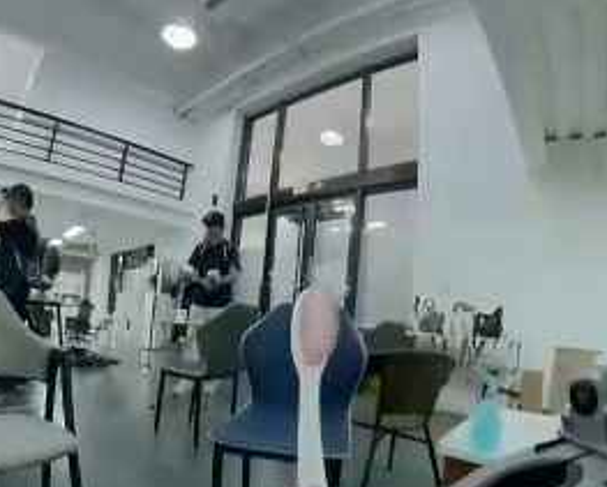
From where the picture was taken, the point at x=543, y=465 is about 11.9 cm away.
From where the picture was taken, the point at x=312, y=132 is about 547.3 cm away.
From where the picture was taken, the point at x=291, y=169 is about 559.6 cm away.
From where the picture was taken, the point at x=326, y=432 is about 93.2 cm away.
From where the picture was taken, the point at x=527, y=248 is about 294.1 cm away.
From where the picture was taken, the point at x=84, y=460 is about 128.3 cm away.
